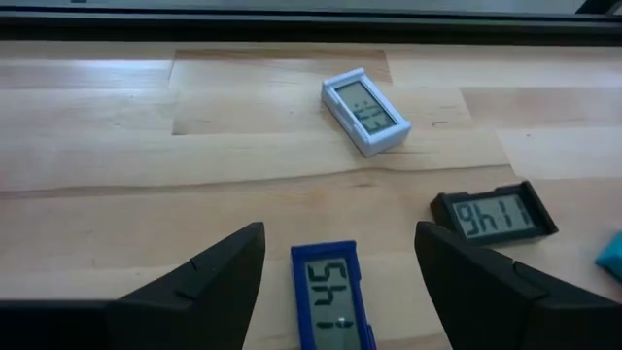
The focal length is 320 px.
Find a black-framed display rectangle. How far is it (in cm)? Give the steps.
Pixel: (495, 214)
Edge pixels: (489, 191), (497, 242)
Apparent span = sqrt((497 - 489)**2 + (242 - 191)**2) = 52 px
True span ~ 3.1 cm
Distance = focal length * true span / apparent span = 320 * 3.1 / 52 = 19.1 cm
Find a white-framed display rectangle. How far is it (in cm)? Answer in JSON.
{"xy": [366, 112], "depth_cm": 21.6}
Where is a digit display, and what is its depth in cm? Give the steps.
Pixel: (332, 306)
Edge pixels: (310, 308), (353, 302)
Apparent span = sqrt((353 - 310)**2 + (308 - 302)**2) = 43 px
True span ~ 2.1 cm
Distance = focal length * true span / apparent span = 320 * 2.1 / 43 = 15.6 cm
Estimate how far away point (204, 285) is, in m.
0.062
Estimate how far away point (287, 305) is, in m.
0.160
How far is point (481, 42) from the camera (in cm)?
28.3
